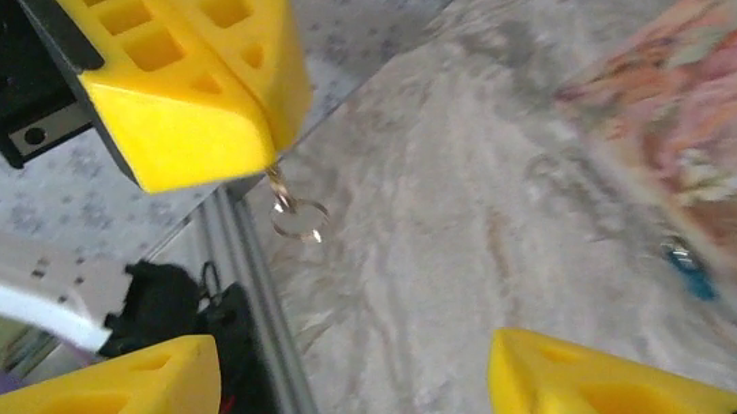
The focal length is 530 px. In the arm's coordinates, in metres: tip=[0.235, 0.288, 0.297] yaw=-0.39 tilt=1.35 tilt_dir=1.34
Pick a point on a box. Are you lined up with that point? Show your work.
Box: pixel (714, 74)
Spot straight below the gripper: below the image
Gap right in the image ≈ 0.130 m
Gap up in the image ≈ 0.212 m
Image right, in the arm's axes = (cos(yaw), sin(yaw)) = (cos(-0.39), sin(-0.39)) = (0.925, -0.380)
Image up, in the arm's axes = (-sin(yaw), cos(yaw)) = (0.380, 0.925)
Move = gap right × image right + gap up × image up = 0.130 × (0.925, -0.380) + 0.212 × (0.380, 0.925) = (0.201, 0.147) m
Target = tip + move = (0.235, 0.288) + (0.201, 0.147) = (0.436, 0.435) m
Length of the move = √(0.201² + 0.147²) = 0.249 m
Lined up (within 0.02 m)? 0.249 ≥ 0.02, so no
